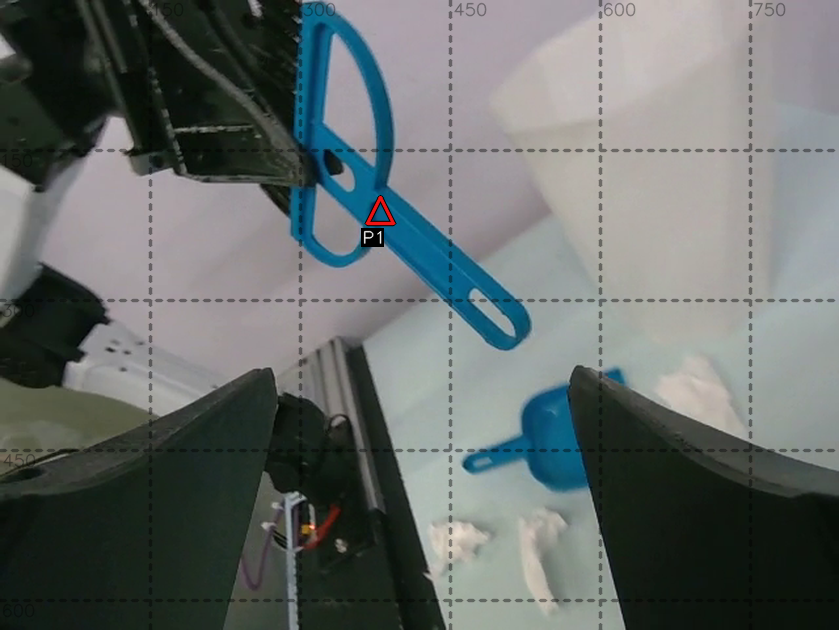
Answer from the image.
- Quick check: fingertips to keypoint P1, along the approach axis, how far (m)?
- 0.076 m
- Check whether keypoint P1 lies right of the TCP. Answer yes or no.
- no
